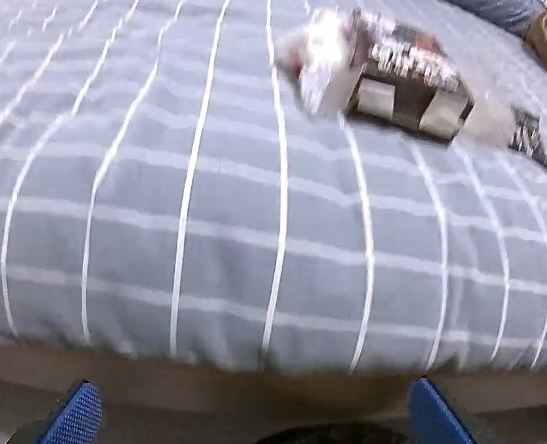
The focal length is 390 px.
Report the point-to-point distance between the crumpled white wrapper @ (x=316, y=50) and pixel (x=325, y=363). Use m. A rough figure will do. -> 0.21
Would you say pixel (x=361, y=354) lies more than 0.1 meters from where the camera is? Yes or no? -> yes
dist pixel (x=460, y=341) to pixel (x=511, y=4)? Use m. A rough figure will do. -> 1.05
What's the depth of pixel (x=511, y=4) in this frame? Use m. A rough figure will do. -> 0.78
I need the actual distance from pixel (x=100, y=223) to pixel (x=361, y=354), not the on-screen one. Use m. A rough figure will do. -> 0.15
